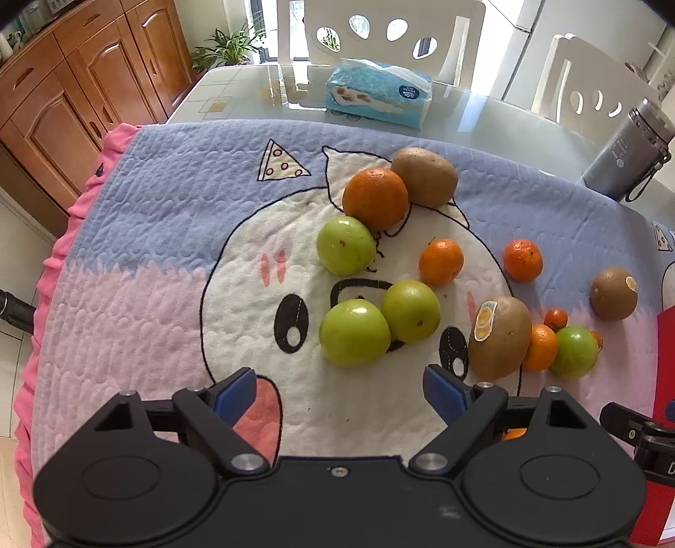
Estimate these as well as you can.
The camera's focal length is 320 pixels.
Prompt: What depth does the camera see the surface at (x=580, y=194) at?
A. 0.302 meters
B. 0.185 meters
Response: A

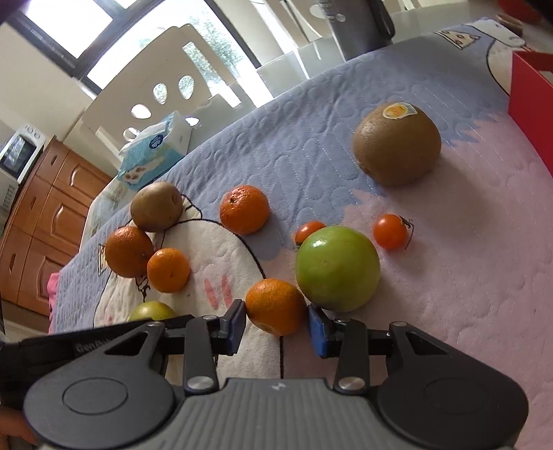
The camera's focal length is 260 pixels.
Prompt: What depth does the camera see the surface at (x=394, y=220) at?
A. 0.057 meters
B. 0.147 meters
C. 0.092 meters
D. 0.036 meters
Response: B

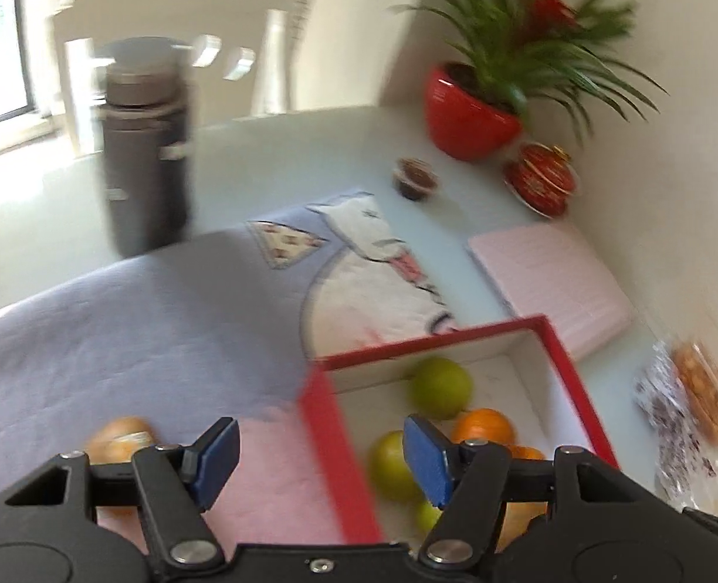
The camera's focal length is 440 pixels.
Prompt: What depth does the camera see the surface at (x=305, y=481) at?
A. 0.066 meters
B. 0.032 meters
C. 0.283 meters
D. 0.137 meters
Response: C

